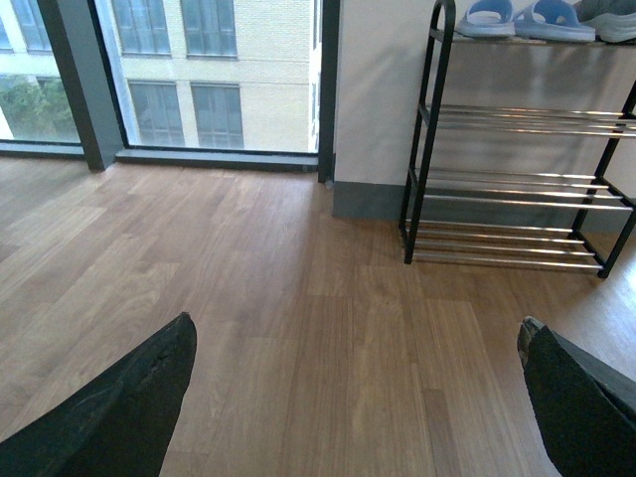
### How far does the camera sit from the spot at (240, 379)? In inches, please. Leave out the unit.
27.5

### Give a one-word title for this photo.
Indoors

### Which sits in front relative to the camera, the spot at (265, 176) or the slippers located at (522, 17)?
slippers located at (522, 17)

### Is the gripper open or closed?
It is open

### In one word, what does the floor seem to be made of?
Wood

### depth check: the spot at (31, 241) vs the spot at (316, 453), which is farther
spot at (31, 241)

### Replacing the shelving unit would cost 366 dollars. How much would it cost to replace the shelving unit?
Replacing it would cost 366 dollars.

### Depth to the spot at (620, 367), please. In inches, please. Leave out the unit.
28.5

